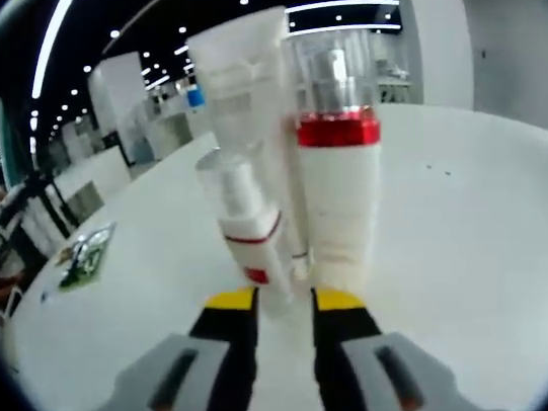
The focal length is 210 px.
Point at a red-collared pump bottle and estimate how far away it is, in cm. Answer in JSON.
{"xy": [333, 66], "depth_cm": 7.4}
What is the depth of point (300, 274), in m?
0.16
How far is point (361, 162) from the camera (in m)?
0.08
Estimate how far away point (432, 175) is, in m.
0.25
